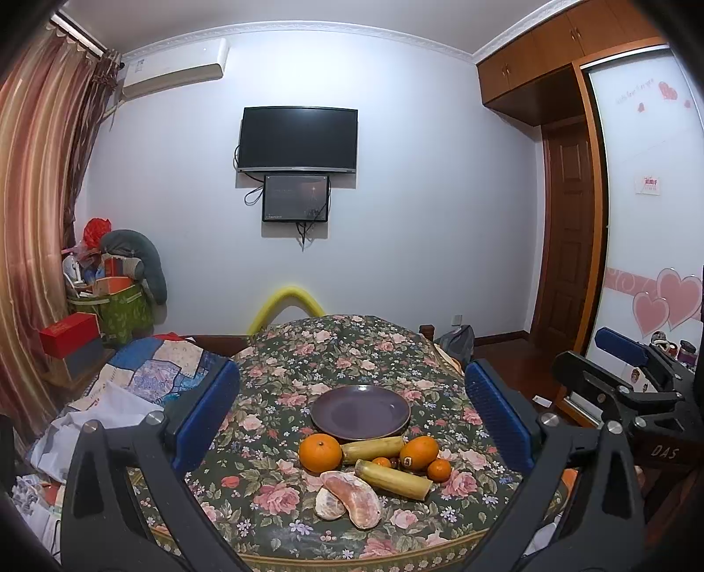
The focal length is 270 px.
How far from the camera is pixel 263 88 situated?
1.373 metres

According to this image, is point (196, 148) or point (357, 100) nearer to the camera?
point (196, 148)

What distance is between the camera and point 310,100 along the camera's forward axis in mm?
1456

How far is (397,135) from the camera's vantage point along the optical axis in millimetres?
1617

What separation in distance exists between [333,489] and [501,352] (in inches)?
86.23

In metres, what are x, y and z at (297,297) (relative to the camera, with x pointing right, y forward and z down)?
(-0.353, 1.689, 0.088)

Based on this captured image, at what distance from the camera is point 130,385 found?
0.644 m

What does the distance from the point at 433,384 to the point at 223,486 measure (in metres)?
0.520

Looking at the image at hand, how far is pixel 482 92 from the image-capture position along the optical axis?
1634 mm

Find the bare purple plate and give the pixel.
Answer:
(360,412)

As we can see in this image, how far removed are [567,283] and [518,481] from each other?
6.720 ft

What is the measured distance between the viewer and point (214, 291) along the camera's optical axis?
1586 mm

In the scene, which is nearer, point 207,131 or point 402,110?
point 207,131

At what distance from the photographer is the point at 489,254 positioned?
6.400 ft

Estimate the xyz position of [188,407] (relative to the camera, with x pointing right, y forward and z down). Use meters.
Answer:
(-0.058, 0.076, 0.044)

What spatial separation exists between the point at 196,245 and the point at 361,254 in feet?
3.527

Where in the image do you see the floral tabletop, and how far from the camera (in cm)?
(282, 467), 33.2 cm

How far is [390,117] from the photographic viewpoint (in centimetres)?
158.0

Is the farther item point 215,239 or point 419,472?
point 215,239
